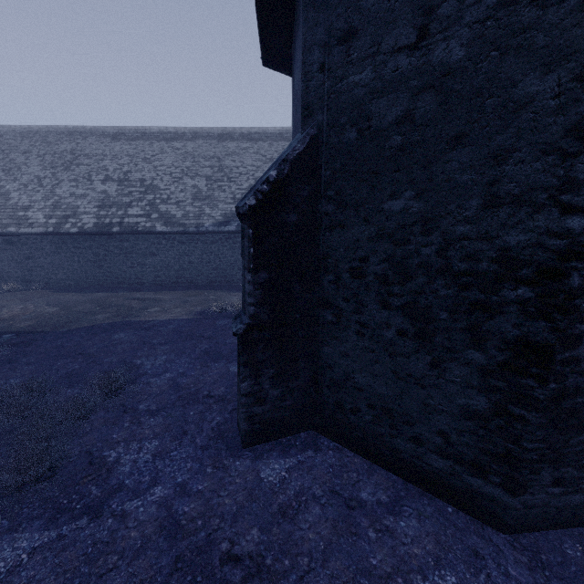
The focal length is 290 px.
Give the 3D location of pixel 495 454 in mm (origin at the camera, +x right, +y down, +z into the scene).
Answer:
(2520, 2012, 3607)

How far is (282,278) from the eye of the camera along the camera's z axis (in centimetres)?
451

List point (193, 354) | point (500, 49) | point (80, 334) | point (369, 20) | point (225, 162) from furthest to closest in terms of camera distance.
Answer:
point (225, 162) → point (80, 334) → point (193, 354) → point (369, 20) → point (500, 49)

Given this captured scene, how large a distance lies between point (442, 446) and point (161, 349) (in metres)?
7.53

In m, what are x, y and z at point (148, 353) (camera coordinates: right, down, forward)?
(-4.16, 1.78, 8.45)

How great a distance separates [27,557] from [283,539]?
3.11 meters

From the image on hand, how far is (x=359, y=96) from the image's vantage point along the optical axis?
12.0 feet

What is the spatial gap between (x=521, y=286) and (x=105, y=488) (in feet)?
20.3

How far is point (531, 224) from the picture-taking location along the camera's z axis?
9.55 ft

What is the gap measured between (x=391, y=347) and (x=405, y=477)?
213cm

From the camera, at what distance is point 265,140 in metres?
19.2

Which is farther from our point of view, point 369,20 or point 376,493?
point 376,493

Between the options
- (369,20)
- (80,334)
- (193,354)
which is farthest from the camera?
(80,334)

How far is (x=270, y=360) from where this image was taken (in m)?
4.84

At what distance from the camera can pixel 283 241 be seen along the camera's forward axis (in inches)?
171

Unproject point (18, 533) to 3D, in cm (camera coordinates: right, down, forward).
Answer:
(-357, 315, 381)

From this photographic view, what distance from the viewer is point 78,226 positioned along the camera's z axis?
1469 centimetres

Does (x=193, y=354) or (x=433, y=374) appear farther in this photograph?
(x=193, y=354)

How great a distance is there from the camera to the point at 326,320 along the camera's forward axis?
4750mm

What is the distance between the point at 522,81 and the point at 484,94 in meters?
0.30

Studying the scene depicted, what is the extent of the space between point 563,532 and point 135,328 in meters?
11.1

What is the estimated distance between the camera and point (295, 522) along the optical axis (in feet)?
12.9

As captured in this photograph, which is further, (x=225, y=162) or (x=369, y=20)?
(x=225, y=162)
